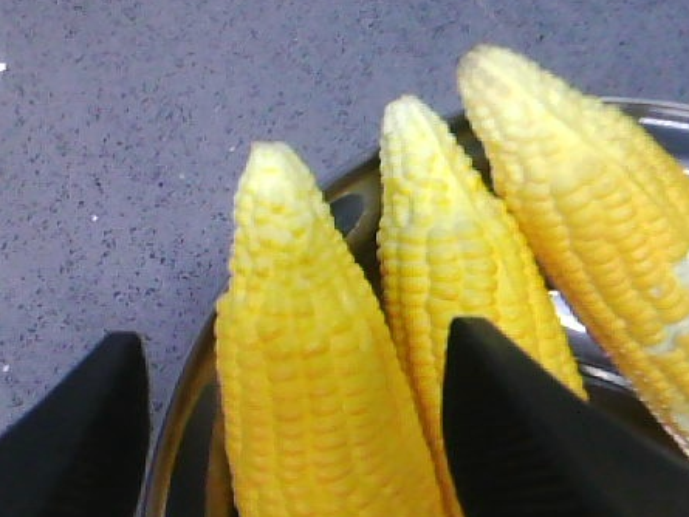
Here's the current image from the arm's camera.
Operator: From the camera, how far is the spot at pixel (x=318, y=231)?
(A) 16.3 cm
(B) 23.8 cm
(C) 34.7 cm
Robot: (A)
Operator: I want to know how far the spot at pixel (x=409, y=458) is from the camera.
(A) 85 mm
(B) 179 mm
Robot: (B)
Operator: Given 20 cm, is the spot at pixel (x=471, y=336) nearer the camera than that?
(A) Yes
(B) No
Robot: (A)
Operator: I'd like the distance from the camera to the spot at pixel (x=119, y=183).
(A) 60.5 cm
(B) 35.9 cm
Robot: (B)
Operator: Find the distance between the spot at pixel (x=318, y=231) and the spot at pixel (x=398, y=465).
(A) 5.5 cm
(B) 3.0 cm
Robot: (A)
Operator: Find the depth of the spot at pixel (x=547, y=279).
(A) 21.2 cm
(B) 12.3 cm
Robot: (A)
